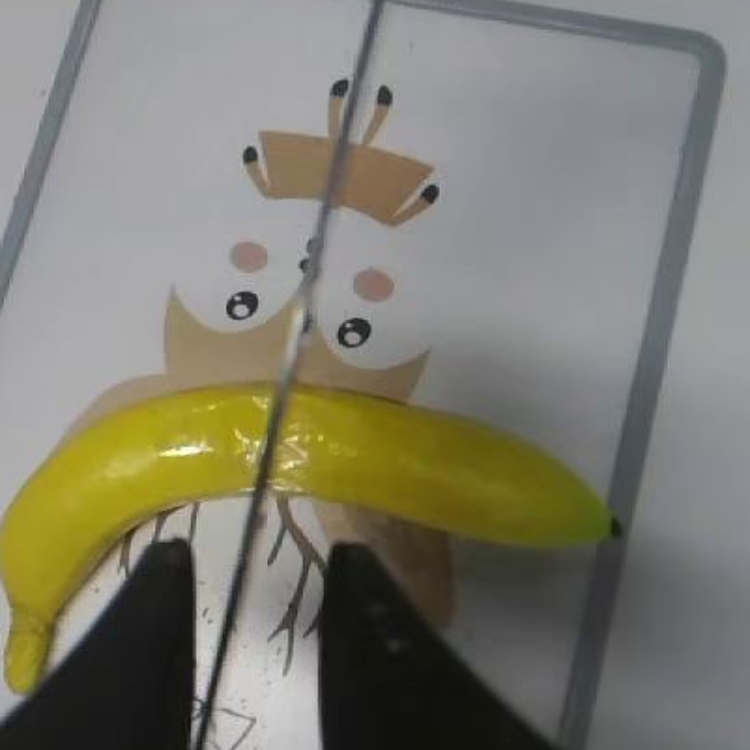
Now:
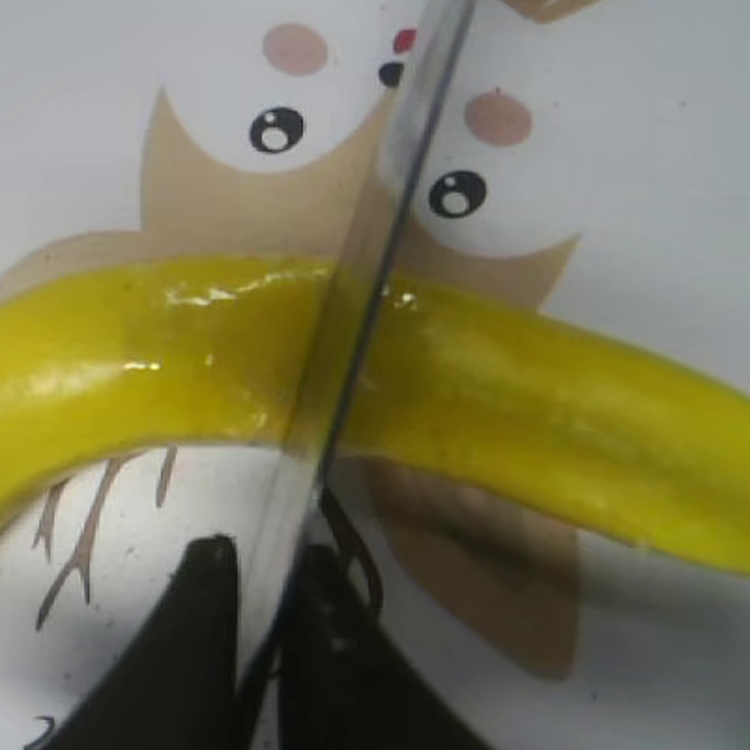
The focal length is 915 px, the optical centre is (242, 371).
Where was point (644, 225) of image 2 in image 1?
[469, 339]
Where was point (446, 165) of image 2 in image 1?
[344, 316]
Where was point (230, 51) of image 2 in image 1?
[210, 262]
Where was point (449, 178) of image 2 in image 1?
[347, 323]
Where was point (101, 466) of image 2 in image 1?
[153, 518]
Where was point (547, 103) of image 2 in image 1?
[401, 273]
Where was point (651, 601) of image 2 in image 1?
[500, 571]
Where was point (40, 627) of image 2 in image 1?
hidden
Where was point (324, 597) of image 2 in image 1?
on the gripper
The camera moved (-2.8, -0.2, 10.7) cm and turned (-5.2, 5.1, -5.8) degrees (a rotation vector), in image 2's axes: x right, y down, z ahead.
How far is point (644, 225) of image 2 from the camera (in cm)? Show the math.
In image 1: (469, 339)
Lens distortion: small
Without the rotation = (469, 339) rotated by (5.2, -5.1, 5.8) degrees = (392, 276)
Shift in x = 392 − 644 = -252 px
Pixels from centre = 392 − 242 = 150 px
Depth = (focal length × move right − pixels from centre × move ahead) / shift = (915 × (-2.8) − 150 × 10.7) / (-252) = (-2562 − 1605) / (-252) = -4167 / (-252) = 16.5 cm
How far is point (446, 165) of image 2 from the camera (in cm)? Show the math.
In image 1: (344, 316)
Lens distortion: small
Without the rotation = (344, 316) rotated by (5.2, -5.1, 5.8) degrees = (272, 239)
Shift in x = 272 − 446 = -174 px
Pixels from centre = 272 − 242 = 30 px
Depth = (focal length × move right − pixels from centre × move ahead) / shift = (915 × (-2.8) − 30 × 10.7) / (-174) = (-2562 − 321) / (-174) = -2883 / (-174) = 16.6 cm
